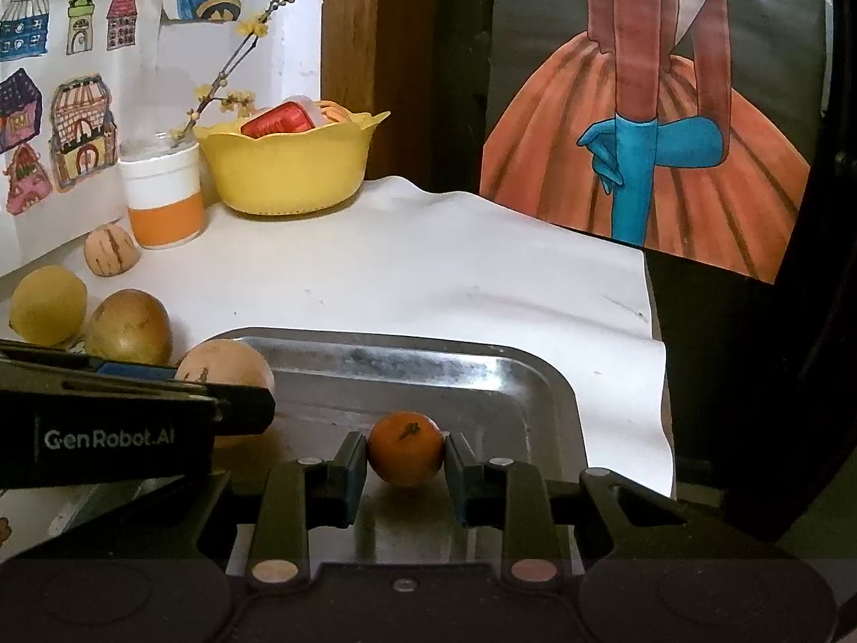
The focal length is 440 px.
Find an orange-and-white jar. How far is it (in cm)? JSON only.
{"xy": [158, 171], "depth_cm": 33.0}
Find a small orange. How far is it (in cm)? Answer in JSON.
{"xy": [405, 443], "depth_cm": 13.8}
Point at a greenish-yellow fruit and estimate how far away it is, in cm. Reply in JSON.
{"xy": [50, 299], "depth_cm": 21.8}
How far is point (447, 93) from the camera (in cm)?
65.8
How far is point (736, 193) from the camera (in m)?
0.557
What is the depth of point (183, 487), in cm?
7.8
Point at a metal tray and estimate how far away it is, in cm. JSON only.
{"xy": [513, 406], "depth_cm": 20.7}
